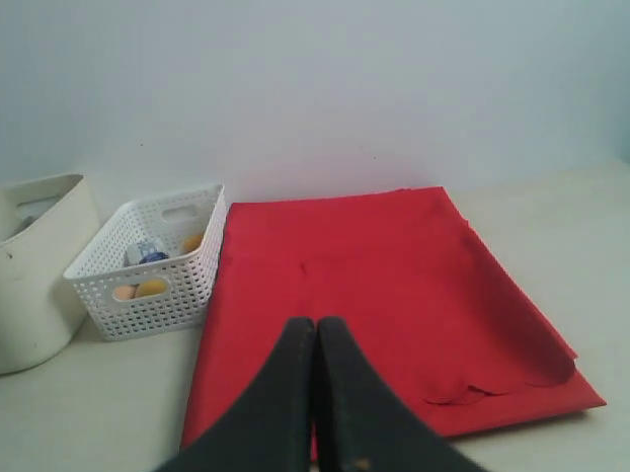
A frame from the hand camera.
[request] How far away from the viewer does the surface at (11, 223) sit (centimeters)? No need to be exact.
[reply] About 69 centimeters.
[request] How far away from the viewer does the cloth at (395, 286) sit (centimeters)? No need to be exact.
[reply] About 52 centimeters.
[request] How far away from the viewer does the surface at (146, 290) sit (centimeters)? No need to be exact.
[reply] About 52 centimeters.
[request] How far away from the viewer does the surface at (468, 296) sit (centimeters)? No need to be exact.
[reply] About 48 centimeters.
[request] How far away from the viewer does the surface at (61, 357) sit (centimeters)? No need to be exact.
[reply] About 54 centimeters.
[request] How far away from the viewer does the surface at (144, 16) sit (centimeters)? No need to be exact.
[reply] About 59 centimeters.
